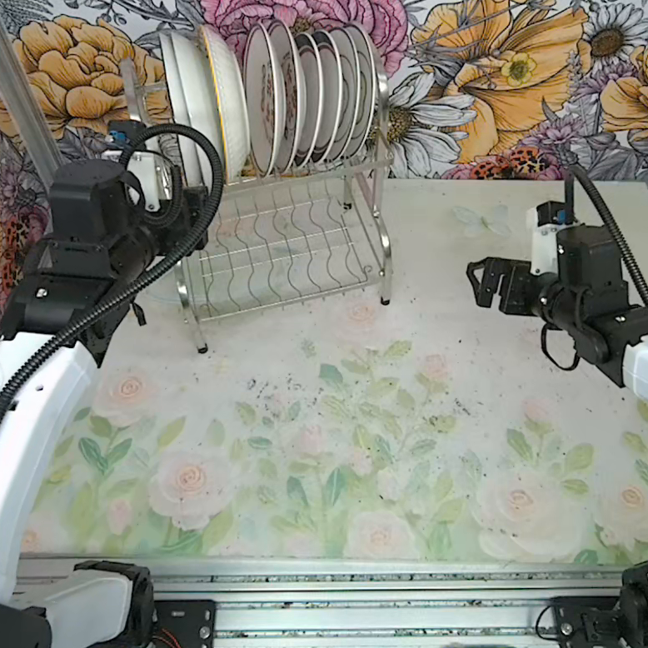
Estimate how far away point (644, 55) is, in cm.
106.7
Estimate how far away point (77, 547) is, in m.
0.814
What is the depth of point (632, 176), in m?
1.287
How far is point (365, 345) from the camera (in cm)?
101.6
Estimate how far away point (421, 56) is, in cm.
106.5
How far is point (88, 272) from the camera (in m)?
0.552
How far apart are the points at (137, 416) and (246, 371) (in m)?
0.172
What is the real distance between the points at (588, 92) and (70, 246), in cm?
93.3
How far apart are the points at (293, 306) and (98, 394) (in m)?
0.322
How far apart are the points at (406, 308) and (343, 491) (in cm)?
32.3
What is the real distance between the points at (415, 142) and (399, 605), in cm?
77.2
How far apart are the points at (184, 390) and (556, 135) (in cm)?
81.3
